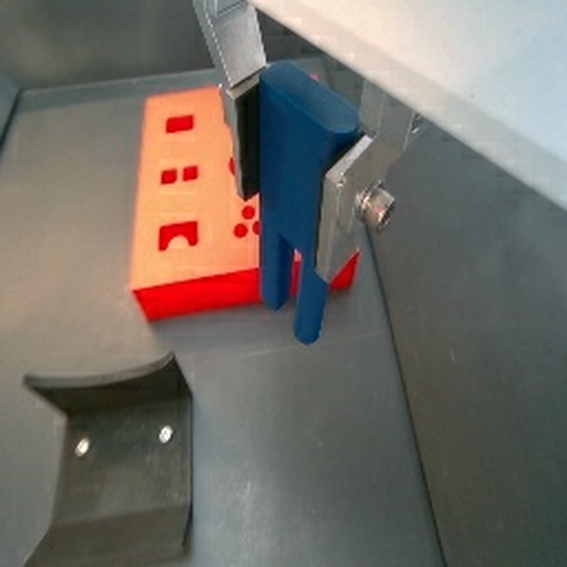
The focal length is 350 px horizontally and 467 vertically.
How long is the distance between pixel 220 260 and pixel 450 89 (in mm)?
292

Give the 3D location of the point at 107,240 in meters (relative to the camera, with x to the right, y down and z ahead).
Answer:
(-0.208, -0.040, 0.422)

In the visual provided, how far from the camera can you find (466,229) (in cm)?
31.8

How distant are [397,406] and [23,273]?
0.433 metres

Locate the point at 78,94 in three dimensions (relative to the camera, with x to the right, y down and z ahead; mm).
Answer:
(-313, -225, 541)

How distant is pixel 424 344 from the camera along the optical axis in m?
0.326

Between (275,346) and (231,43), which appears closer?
(231,43)

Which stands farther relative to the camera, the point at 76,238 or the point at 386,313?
the point at 76,238

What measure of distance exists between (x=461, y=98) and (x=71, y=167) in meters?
0.527

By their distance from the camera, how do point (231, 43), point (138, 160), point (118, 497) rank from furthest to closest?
point (138, 160)
point (118, 497)
point (231, 43)

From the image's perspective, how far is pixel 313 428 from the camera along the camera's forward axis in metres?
0.325

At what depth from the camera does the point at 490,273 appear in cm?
29.3

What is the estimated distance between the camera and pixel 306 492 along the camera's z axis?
303 millimetres

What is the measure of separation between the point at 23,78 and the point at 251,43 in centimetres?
59.6

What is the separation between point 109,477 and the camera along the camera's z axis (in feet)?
0.996

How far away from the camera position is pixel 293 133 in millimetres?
119

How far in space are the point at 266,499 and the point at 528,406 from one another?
214mm

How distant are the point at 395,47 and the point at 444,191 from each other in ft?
1.015

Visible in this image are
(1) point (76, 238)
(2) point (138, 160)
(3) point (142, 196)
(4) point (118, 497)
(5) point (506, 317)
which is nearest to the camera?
(5) point (506, 317)

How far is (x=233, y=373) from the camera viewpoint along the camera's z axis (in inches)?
13.75

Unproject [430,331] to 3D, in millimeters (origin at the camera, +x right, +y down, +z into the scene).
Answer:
(145, 34, 324)

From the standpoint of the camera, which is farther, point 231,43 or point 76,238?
point 76,238

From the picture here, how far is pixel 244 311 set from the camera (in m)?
0.378
